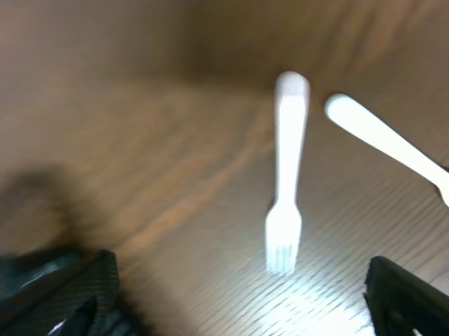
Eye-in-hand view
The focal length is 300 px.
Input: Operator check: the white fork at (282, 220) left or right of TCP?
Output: Right
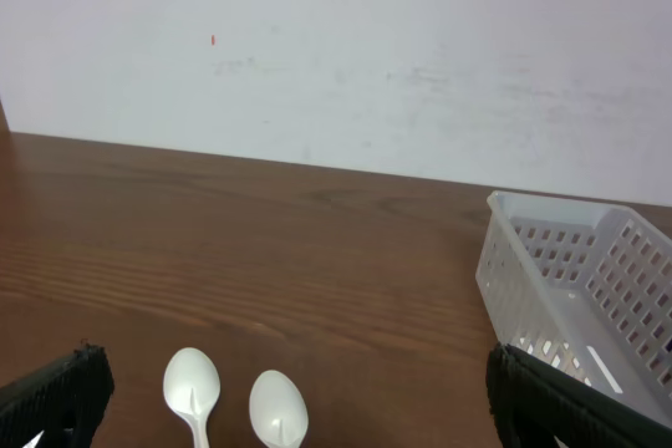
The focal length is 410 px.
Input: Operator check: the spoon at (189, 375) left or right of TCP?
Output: Left
